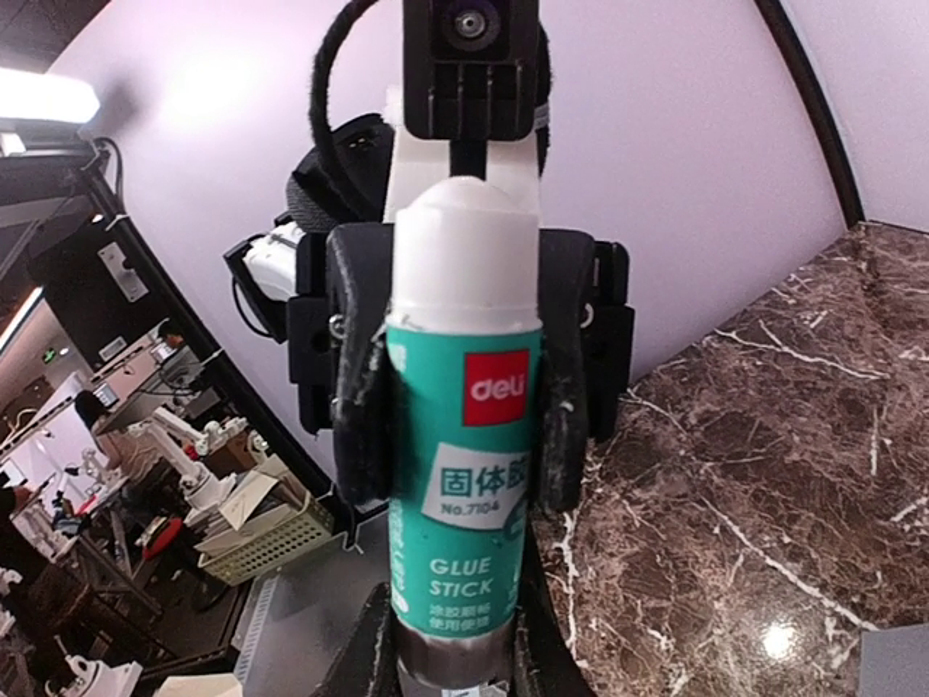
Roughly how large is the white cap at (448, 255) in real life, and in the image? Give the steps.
Actual span ≈ 2.0 cm
Opposite edges: (394, 255), (537, 255)
Span in the image = 537 − 394 = 143 px
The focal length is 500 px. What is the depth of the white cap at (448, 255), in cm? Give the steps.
Distance from the camera = focal length × actual span ÷ span in the image = 500 × 2.0 ÷ 143 = 7.0 cm
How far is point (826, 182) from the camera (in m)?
0.639
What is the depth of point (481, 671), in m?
0.062
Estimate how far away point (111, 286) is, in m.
0.711
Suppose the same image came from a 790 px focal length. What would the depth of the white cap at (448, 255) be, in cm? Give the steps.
Distance from the camera = focal length × actual span ÷ span in the image = 790 × 2.0 ÷ 143 = 11.0 cm
